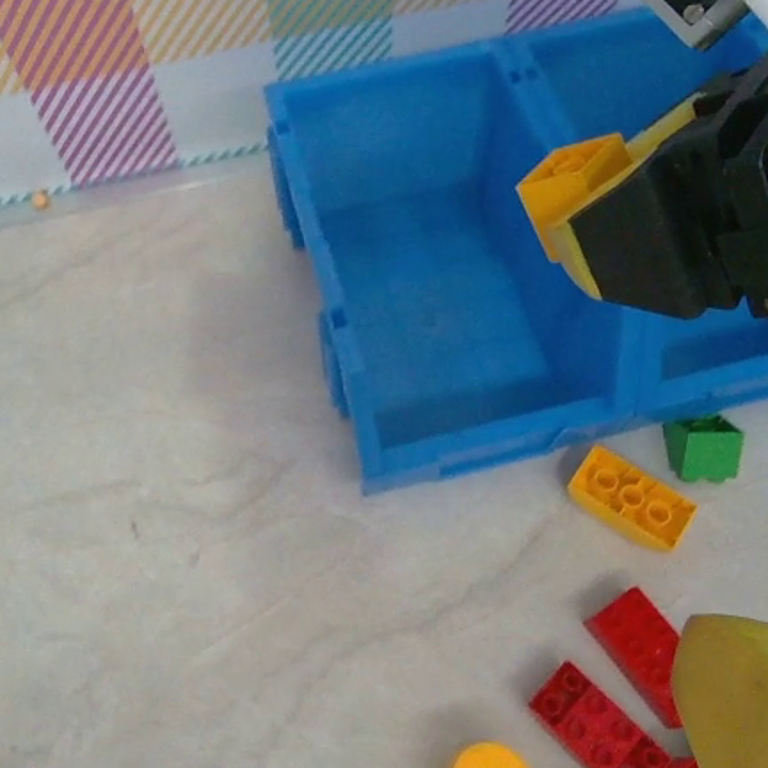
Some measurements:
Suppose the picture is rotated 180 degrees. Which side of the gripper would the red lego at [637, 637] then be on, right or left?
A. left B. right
A.
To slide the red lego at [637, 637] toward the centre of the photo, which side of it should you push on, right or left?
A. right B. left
A.
